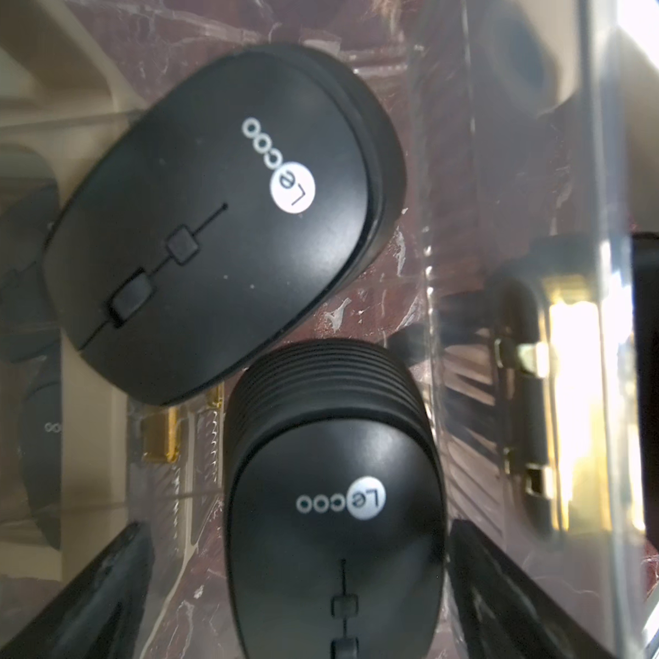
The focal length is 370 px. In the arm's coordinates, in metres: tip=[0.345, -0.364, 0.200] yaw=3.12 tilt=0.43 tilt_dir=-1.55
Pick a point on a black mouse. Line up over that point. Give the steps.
Black mouse: pixel (235, 209)
Spot straight below the gripper: (299, 536)
Error right in the image ≈ -0.014 m
Error up in the image ≈ 0.076 m
Image right, in the arm's axes = (cos(yaw), sin(yaw)) = (cos(3.12), sin(3.12)) = (-1.000, 0.022)
Image up, in the arm's axes = (-sin(yaw), cos(yaw)) = (-0.022, -1.000)
Move = error right × image right + error up × image up = -0.014 × (-1.000, 0.022) + 0.076 × (-0.022, -1.000) = (0.012, -0.076) m
New position = tip + move = (0.345, -0.364) + (0.012, -0.076) = (0.357, -0.440) m
Distance to move = √(0.012² + (-0.076)²) = 0.077 m
Lined up before moving (within 0.02 m)? 0.077 ≥ 0.02, so no
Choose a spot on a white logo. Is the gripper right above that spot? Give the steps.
White logo: pixel (290, 179)
Spot straight below the gripper: (299, 536)
Error right in the image ≈ -0.002 m
Error up in the image ≈ 0.081 m
Image right, in the arm's axes = (cos(yaw), sin(yaw)) = (cos(3.12), sin(3.12)) = (-1.000, 0.022)
Image up, in the arm's axes = (-sin(yaw), cos(yaw)) = (-0.022, -1.000)
Move = error right × image right + error up × image up = -0.002 × (-1.000, 0.022) + 0.081 × (-0.022, -1.000) = (0.000, -0.081) m
New position = tip + move = (0.345, -0.364) + (0.000, -0.081) = (0.345, -0.445) m
Distance to move = √(0.000² + (-0.081)²) = 0.081 m
Lined up (within 0.02 m)? 0.081 ≥ 0.02, so no
